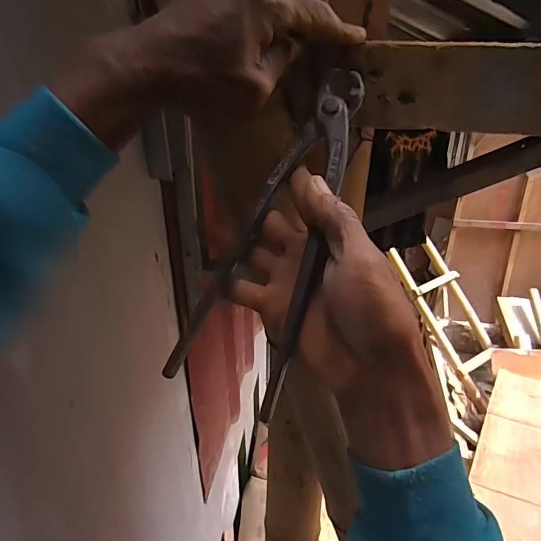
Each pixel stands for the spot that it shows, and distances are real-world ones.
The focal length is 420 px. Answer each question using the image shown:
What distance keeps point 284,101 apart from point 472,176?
1.533 ft

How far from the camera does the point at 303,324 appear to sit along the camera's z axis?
24.7 cm

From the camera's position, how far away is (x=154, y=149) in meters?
0.661

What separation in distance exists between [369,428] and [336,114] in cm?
18.9

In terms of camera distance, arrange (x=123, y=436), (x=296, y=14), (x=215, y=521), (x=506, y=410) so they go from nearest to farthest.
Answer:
(x=296, y=14) → (x=123, y=436) → (x=215, y=521) → (x=506, y=410)

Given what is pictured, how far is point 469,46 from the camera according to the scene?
0.903ft

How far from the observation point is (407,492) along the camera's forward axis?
0.210 m

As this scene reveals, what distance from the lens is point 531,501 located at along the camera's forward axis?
1816 millimetres

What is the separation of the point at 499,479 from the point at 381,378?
217.5 cm

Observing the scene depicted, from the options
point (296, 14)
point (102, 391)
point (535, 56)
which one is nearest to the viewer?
point (296, 14)

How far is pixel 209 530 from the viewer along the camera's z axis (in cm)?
123.4

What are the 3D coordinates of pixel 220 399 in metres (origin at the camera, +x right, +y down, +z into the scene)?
(-0.147, 0.379, 1.233)

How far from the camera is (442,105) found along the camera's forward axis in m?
0.294

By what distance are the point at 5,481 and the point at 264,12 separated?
472mm

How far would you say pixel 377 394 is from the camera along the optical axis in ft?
0.719

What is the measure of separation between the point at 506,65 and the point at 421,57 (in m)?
0.053

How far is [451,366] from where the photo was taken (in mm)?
2602

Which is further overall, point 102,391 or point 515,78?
point 102,391

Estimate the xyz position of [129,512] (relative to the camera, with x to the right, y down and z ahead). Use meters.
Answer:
(-0.237, 0.408, 0.707)

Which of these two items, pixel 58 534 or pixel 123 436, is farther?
pixel 123 436

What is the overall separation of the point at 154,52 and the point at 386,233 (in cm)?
183.0

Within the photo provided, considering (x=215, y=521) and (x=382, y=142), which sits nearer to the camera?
(x=215, y=521)

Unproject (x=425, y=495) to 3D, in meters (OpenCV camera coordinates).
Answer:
(0.077, 0.112, 0.208)
